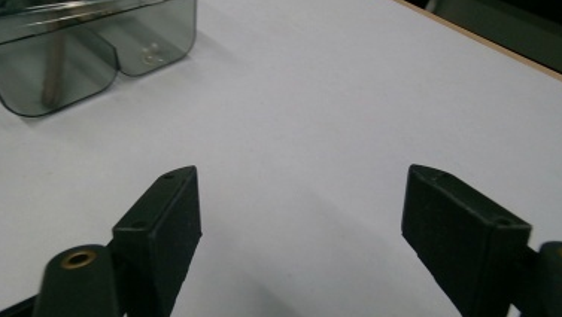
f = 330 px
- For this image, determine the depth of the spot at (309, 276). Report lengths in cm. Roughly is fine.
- 15 centimetres
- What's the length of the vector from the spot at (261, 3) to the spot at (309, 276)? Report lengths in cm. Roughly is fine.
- 26 centimetres
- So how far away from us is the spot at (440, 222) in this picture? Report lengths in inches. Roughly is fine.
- 3 inches
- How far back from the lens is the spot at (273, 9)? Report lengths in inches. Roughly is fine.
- 12 inches
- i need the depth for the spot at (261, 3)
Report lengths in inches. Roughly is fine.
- 12 inches
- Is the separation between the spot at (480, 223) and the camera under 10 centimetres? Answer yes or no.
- yes
